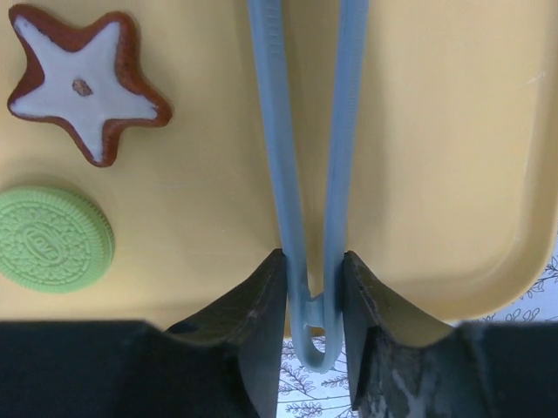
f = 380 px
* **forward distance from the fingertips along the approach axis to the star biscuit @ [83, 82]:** 21 millimetres.
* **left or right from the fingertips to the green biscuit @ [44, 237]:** Left.
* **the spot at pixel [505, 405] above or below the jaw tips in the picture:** Below.
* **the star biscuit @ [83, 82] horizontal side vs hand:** Left.
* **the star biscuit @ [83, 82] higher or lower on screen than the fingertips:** Higher.
